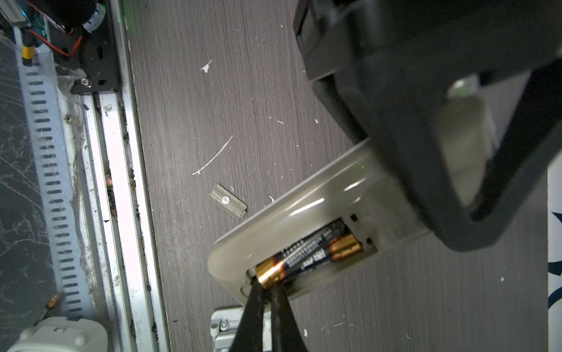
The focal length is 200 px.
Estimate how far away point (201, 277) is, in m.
0.298
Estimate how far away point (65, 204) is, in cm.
26.6
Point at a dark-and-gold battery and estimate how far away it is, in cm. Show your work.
Position in the image: (274, 269)
Edges: (258, 279), (347, 228)
Span in pixels = √((347 - 258)² + (279 - 228)²) = 103 px
Real span ≈ 4.5 cm
Depth = focal length × real span / span in pixels = 200 × 4.5 / 103 = 8.7 cm
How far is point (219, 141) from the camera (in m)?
0.292
